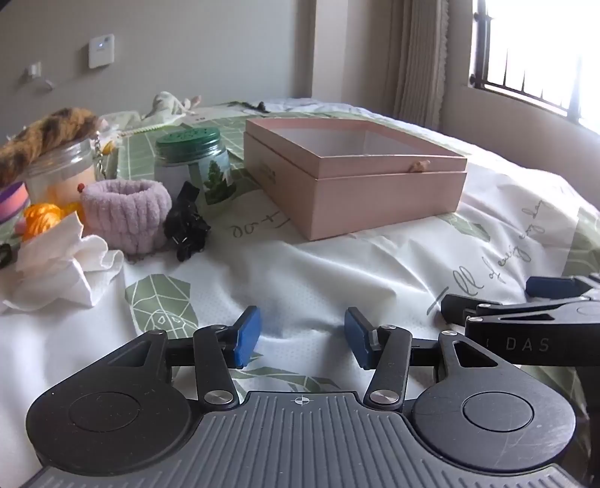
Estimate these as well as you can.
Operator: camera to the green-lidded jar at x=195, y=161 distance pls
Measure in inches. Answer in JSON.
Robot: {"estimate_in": 8.8}
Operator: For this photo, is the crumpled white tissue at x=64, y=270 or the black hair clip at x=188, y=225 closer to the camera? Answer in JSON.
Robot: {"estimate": "crumpled white tissue"}
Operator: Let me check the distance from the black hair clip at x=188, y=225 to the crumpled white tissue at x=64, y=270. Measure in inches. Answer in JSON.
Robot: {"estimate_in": 4.0}
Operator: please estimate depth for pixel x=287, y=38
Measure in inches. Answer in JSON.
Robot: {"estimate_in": 48.3}
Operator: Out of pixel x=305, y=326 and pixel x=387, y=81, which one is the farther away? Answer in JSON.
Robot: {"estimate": "pixel x=387, y=81"}
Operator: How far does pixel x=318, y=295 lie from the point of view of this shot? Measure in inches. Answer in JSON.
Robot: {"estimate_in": 6.8}
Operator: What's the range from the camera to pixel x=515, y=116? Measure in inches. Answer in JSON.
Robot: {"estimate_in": 42.0}
